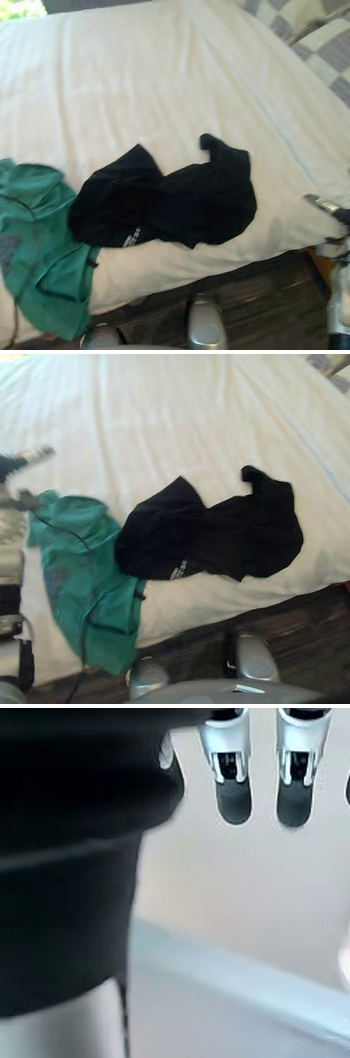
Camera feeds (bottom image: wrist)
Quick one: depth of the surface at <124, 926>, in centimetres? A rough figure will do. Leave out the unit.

7

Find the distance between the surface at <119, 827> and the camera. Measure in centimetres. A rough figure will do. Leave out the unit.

6

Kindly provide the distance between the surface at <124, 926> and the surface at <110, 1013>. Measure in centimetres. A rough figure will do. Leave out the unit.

2

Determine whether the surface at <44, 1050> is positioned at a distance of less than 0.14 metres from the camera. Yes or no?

Yes.

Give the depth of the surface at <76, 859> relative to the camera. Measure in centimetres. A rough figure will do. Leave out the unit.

6

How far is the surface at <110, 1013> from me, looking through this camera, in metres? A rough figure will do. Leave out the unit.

0.08

